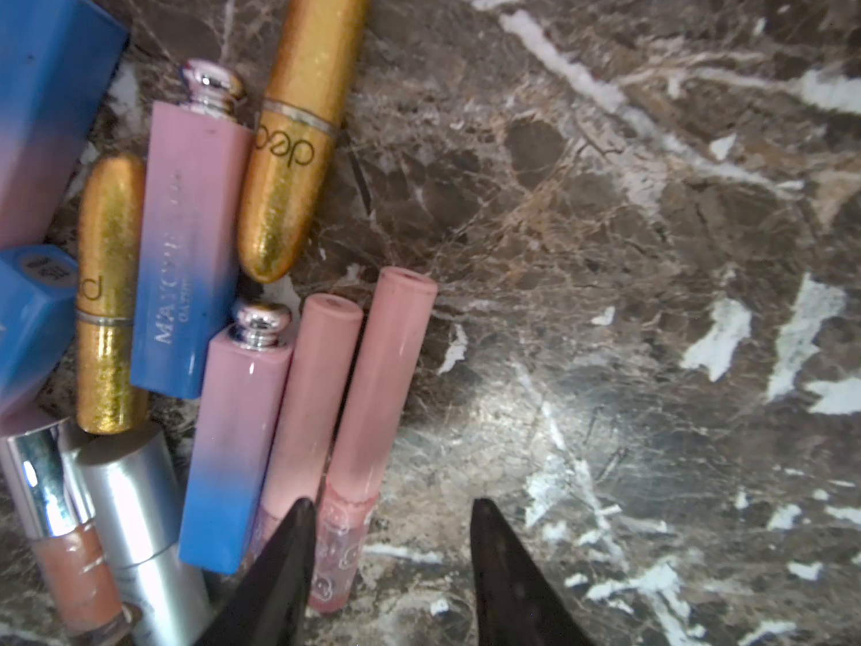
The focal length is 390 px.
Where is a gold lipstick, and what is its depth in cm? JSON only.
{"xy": [322, 31], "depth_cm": 8.9}
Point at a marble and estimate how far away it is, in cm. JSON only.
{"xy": [634, 146], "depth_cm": 10.6}
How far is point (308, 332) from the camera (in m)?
0.106
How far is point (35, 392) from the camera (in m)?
0.122
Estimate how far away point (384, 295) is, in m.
0.104
